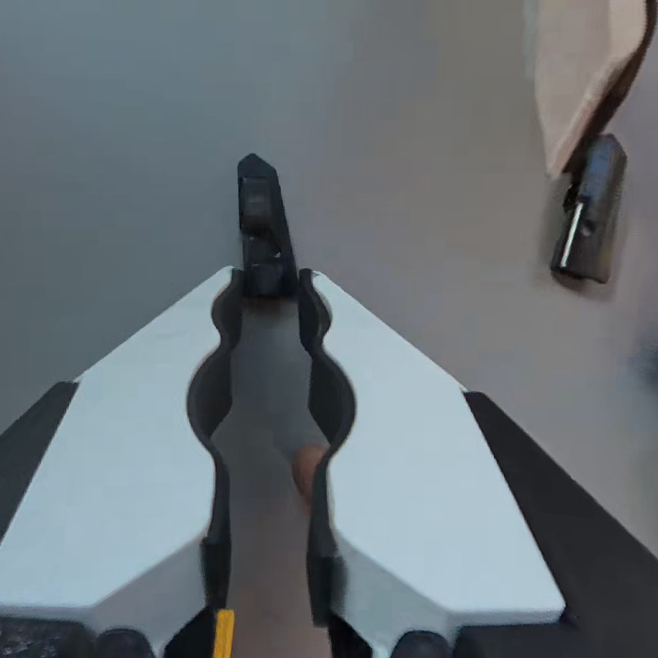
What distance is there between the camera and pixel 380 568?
68mm

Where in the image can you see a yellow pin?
[221, 647]

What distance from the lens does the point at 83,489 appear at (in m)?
0.07

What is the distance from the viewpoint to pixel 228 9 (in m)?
0.15

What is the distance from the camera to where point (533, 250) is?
166mm

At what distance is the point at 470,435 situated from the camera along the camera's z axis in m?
0.09

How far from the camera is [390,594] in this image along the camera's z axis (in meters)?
0.07

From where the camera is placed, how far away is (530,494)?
79 millimetres
